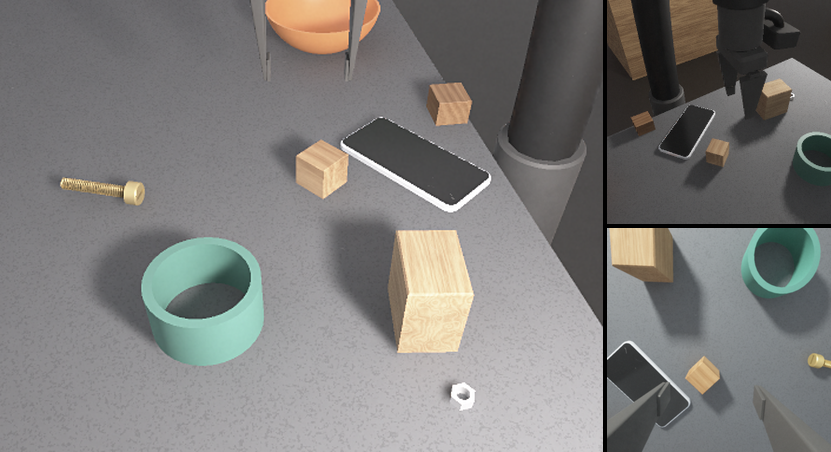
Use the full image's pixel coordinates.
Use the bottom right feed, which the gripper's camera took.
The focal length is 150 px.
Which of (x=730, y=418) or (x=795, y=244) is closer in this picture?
(x=795, y=244)

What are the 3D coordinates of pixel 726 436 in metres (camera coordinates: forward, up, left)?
(0.275, -0.179, -0.013)

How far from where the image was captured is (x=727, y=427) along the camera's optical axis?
10.72 inches

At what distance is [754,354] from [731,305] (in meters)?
0.091

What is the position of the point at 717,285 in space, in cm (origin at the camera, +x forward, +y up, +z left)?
(23.4, 8.6, 0.2)

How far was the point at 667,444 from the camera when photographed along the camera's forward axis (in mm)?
274

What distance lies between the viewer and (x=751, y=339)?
0.816ft

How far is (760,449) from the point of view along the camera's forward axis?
28.1 cm

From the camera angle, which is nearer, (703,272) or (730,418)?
(703,272)

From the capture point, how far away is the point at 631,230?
0.156 m

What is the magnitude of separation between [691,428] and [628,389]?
0.433 ft

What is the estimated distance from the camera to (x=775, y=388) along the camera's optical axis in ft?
0.862

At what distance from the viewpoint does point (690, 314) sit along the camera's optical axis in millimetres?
240

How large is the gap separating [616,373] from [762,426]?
0.271 metres

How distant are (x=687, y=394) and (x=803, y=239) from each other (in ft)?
0.949

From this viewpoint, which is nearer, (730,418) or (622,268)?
(622,268)

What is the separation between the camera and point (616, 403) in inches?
10.24
